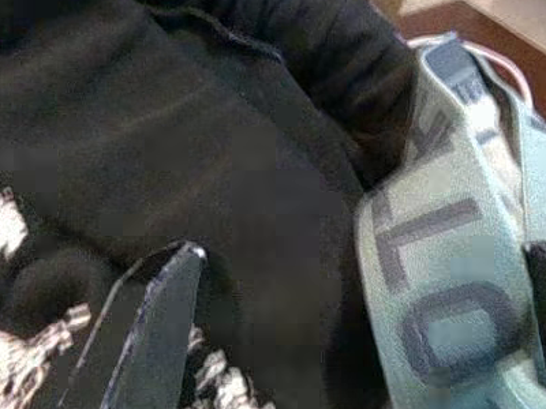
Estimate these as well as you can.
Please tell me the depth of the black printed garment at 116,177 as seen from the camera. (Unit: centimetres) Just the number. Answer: 12.5
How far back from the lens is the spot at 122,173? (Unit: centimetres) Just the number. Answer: 12.5
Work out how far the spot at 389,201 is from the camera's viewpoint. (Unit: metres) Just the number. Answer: 0.127
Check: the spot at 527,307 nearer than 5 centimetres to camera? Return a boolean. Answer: false
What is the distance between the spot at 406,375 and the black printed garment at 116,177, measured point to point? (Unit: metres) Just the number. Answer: 0.074
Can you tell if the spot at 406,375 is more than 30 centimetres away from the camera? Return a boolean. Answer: false
